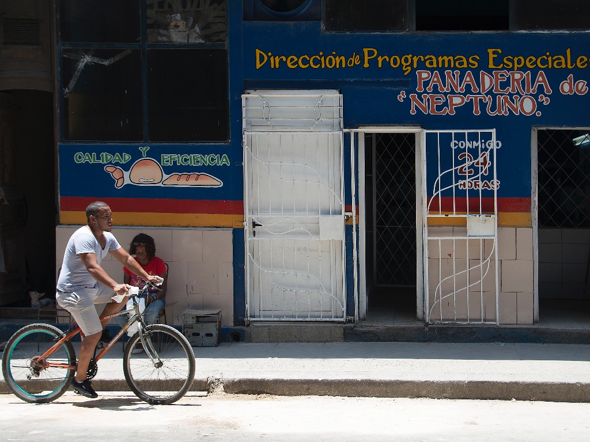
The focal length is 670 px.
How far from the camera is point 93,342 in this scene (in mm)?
5747

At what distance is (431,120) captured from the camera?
763cm

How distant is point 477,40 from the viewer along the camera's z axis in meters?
7.55

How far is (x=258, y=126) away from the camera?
7735mm

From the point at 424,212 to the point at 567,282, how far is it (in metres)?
3.26

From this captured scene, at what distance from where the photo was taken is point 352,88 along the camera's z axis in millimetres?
7678

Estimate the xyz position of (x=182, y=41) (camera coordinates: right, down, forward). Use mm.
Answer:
(-1318, -2106, 7774)

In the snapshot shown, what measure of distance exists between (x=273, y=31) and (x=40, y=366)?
4394 millimetres

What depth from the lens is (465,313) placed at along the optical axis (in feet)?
25.3

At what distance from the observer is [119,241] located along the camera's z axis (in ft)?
25.9

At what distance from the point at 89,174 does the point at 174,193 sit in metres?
1.04

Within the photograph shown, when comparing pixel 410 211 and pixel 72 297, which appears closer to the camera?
pixel 72 297

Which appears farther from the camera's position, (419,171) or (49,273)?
(49,273)

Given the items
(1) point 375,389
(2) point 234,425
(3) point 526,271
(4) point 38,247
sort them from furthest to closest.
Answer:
(4) point 38,247 → (3) point 526,271 → (1) point 375,389 → (2) point 234,425

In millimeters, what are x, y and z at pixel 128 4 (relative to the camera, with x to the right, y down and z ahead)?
(-1952, -2539, 7772)

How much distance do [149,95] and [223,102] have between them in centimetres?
89

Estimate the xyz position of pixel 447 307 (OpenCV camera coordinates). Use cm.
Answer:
(177, 101, 773)

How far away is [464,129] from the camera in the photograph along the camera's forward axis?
7.60m

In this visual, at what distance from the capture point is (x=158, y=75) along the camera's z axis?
780 cm

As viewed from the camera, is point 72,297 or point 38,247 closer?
point 72,297

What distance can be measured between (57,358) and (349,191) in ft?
12.0

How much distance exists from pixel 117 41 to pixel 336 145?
112 inches

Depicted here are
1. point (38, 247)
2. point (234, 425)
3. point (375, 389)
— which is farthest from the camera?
point (38, 247)
